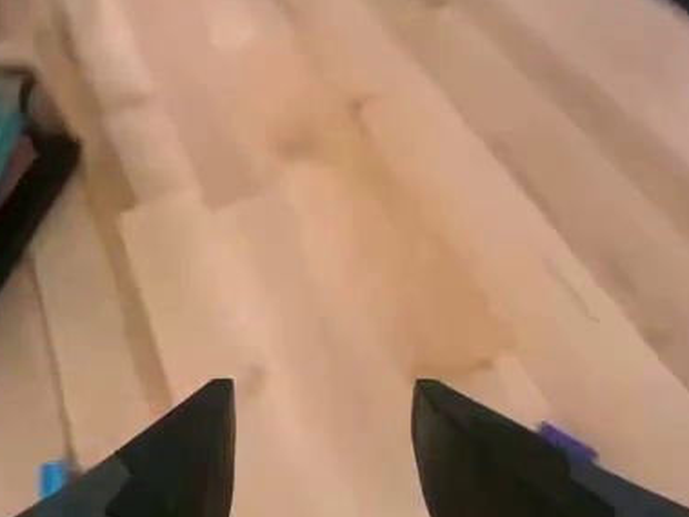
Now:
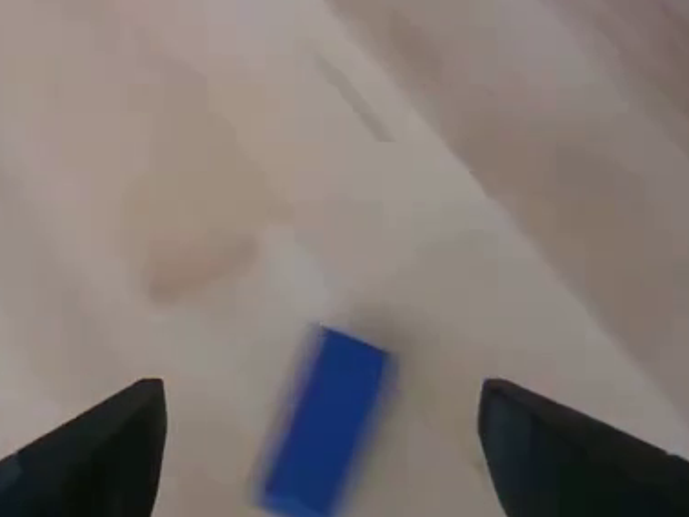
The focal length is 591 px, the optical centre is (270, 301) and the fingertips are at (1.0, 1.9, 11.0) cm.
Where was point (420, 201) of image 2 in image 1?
[618, 364]
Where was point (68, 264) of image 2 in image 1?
[350, 344]
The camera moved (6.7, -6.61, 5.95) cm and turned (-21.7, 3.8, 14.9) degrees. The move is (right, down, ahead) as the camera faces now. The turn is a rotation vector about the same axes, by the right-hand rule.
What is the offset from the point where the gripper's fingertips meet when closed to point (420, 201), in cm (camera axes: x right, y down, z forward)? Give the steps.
Match in image 1: (618, 364)
Lens distortion: small
Corrected for the turn = (618, 364) rotated by (21.7, -3.8, -14.9) degrees = (561, 49)
Shift in y = 49 - 201 = -152 px
Pixels from centre = 49 - 301 = -252 px
Depth = (focal length · move down - pixels from centre · move ahead) / shift = (591 · (-6.61) - (-252) · 5.95) / (-152) = (-3906.51 - (-1499.4)) / (-152) = -2407.11 / (-152) = 15.8 cm
Right of the camera = (x - centre x) · depth / focal length = (420 - 270) · 15.8 / 591 = 4.0 cm
Down from the camera = (y - centre y) · depth / focal length = (201 - 301) · 15.8 / 591 = -2.7 cm
Offset = (right, down, depth) - fingertips = (4.0, -2.7, 15.8) - (1.0, 1.9, 11.0) = (3.0, -4.6, 4.8) cm
Between the fingers? no
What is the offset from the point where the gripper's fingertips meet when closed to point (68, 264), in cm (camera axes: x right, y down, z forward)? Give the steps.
Match in image 1: (350, 344)
Lens distortion: small
Corrected for the turn = (350, 344) rotated by (21.7, -3.8, -14.9) degrees = (292, 99)
Shift in x = 292 - 68 = 224 px
Pixels from centre = 292 - 270 = 22 px
Depth = (focal length · move right - pixels from centre · move ahead) / shift = (591 · 6.7 - 22 · 5.95) / 224 = (3959.7 - 130.9) / 224 = 3828.8 / 224 = 17.1 cm
Right of the camera = (x - centre x) · depth / focal length = (68 - 270) · 17.1 / 591 = -5.8 cm
Down from the camera = (y - centre y) · depth / focal length = (264 - 301) · 17.1 / 591 = -1.1 cm
Offset = (right, down, depth) - fingertips = (-5.8, -1.1, 17.1) - (1.0, 1.9, 11.0) = (-6.8, -3.0, 6.1) cm
Between the fingers? no
